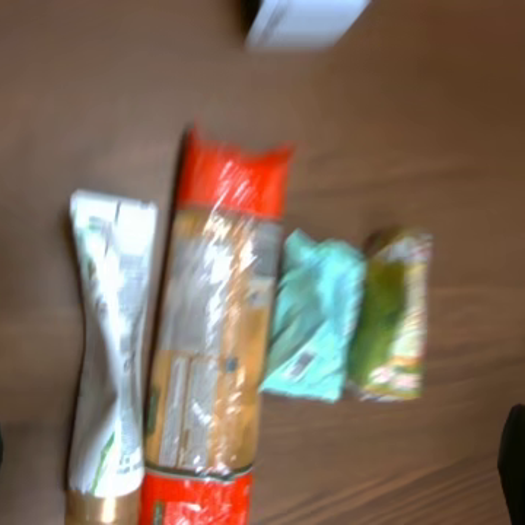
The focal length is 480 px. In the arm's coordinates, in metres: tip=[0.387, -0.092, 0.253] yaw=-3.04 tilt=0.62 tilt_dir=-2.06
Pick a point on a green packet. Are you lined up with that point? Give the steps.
Green packet: pixel (388, 343)
Where the gripper would land if lowered vertically: (113, 333)
Gap right in the image ≈ 0.211 m
Gap up in the image ≈ -0.013 m
Image right, in the arm's axes = (cos(yaw), sin(yaw)) = (cos(-3.04), sin(-3.04)) = (-0.995, -0.101)
Image up, in the arm's axes = (-sin(yaw), cos(yaw)) = (0.101, -0.995)
Move = gap right × image right + gap up × image up = 0.211 × (-0.995, -0.101) + (-0.013) × (0.101, -0.995) = (-0.211, -0.008) m
Goal = tip + move = (0.387, -0.092) + (-0.211, -0.008) = (0.176, -0.100) m
Length of the move = √((-0.211)² + (-0.008)²) = 0.211 m
Lined up (within 0.02 m)? 0.211 ≥ 0.02, so no
